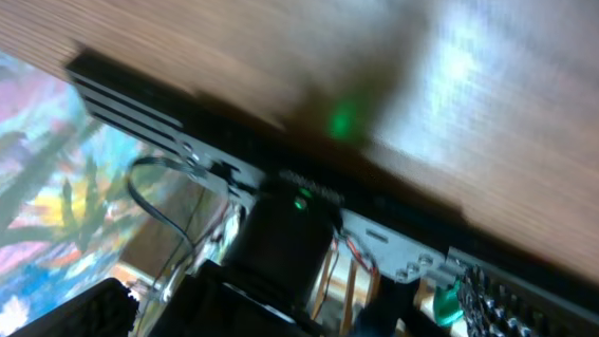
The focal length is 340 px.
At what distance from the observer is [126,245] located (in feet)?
4.178

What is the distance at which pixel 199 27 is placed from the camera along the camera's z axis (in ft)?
0.619

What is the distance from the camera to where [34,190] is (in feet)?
2.470

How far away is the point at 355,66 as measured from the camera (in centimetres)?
16.5

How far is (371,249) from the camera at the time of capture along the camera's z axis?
236 mm

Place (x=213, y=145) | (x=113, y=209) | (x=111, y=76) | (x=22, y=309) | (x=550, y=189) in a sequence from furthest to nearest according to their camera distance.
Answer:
(x=113, y=209), (x=22, y=309), (x=111, y=76), (x=213, y=145), (x=550, y=189)

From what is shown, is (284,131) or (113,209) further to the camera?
(113,209)

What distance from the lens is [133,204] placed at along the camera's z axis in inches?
46.76

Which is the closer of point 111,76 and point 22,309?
point 111,76

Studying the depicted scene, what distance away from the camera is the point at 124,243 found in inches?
48.91

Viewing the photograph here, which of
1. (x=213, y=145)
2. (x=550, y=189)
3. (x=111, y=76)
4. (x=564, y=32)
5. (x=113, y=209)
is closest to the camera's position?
(x=564, y=32)

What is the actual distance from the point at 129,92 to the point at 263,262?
0.156 meters

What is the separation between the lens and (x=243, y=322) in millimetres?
205

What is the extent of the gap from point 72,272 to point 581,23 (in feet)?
4.110

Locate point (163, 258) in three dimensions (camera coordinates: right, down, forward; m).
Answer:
(-0.526, 0.347, 1.304)

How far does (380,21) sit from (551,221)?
145mm

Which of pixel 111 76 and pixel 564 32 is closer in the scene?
pixel 564 32

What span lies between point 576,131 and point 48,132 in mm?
877

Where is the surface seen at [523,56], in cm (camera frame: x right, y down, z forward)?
(8.4, -4.2, 13.0)

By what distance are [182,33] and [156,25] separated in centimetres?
1.9

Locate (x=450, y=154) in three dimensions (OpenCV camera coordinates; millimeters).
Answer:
(80, -7, 183)

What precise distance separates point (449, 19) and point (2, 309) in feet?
3.660

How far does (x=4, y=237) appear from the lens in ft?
2.392
